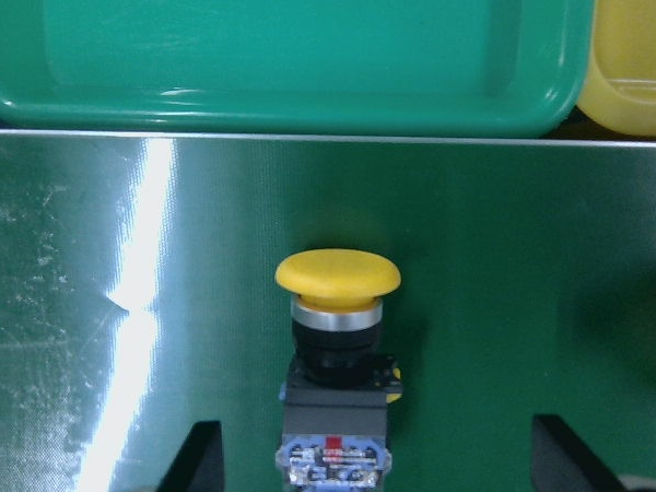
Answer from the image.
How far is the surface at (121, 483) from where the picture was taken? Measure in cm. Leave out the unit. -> 19.2
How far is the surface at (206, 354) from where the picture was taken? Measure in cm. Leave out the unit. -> 18.3
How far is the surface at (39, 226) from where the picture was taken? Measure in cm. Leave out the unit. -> 17.7
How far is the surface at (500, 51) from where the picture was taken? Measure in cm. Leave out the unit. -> 21.9
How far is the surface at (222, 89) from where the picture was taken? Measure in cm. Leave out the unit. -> 22.8
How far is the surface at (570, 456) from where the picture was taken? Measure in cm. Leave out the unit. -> 11.9
